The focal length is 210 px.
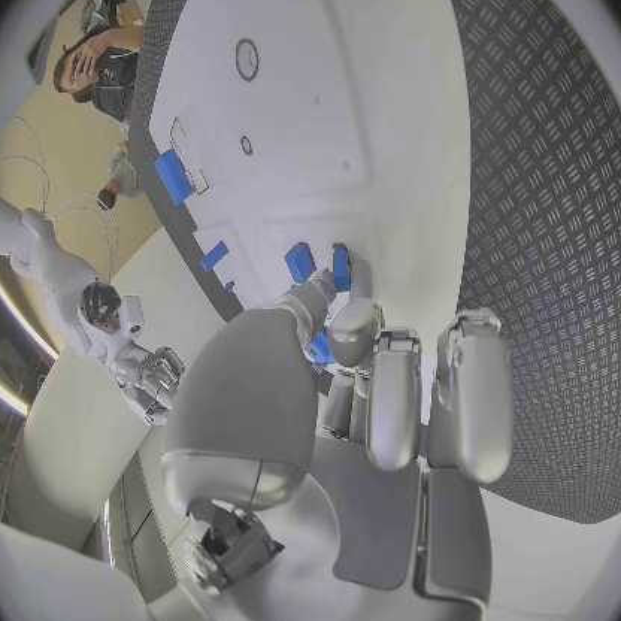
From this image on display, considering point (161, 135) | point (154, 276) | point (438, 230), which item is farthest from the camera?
point (154, 276)

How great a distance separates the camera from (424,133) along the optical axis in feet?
0.218

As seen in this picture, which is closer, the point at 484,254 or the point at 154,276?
the point at 484,254

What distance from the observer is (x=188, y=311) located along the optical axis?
5.012ft

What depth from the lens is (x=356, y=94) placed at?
0.237 ft

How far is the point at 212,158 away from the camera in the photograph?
0.163 metres

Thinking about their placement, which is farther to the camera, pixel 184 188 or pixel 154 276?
pixel 154 276

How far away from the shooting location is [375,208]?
4.05 inches

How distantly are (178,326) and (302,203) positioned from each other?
1726 mm

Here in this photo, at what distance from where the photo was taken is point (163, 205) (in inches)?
16.87

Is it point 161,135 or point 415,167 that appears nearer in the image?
point 415,167

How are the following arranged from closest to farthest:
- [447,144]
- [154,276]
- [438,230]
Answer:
[447,144] < [438,230] < [154,276]

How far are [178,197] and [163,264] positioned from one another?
173.8 cm

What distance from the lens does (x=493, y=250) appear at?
0.079m

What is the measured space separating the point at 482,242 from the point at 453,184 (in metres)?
0.033

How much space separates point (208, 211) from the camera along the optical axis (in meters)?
0.247

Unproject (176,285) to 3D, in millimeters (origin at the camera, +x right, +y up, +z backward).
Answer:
(-1168, 182, -1560)

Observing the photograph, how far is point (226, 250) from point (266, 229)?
0.098 metres

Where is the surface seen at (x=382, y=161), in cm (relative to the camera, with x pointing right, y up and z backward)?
(3.5, 5.8, -8.6)

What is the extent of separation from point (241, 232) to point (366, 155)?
16.5 centimetres

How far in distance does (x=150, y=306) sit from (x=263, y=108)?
1.904 meters

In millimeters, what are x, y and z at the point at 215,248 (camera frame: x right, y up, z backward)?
(-122, 65, -243)

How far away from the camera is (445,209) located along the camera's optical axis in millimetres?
80
